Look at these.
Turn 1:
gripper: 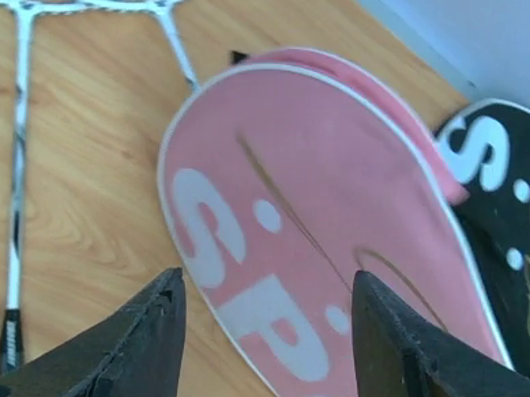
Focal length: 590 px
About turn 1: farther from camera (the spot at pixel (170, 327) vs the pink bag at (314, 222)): the pink bag at (314, 222)
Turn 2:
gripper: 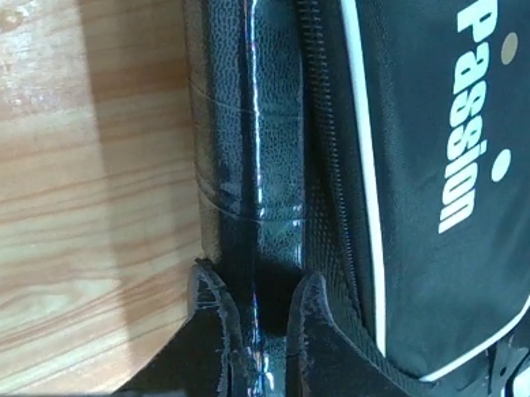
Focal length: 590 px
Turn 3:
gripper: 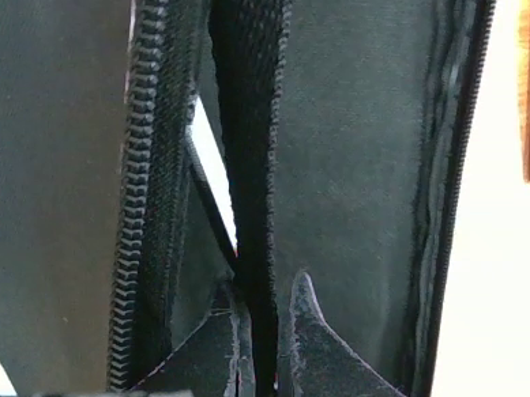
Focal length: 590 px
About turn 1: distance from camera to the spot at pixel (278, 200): 32.0cm
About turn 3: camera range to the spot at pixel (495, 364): 47.2cm
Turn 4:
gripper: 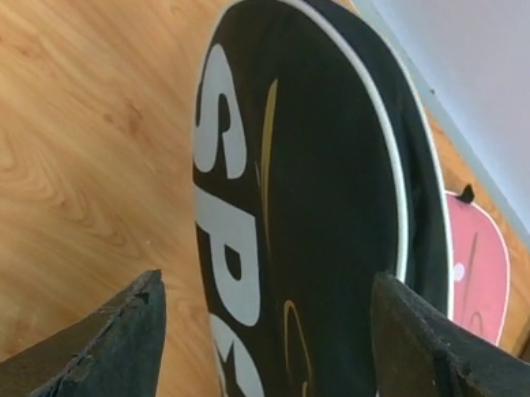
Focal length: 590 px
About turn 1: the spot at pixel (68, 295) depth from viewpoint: 41.0cm
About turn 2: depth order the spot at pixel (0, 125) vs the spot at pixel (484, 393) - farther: the spot at pixel (484, 393)
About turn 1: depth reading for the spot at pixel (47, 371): 8.3cm
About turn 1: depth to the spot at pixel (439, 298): 27.4cm
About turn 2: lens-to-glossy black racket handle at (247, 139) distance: 12.6cm
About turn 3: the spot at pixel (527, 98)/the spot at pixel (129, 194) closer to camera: the spot at pixel (129, 194)
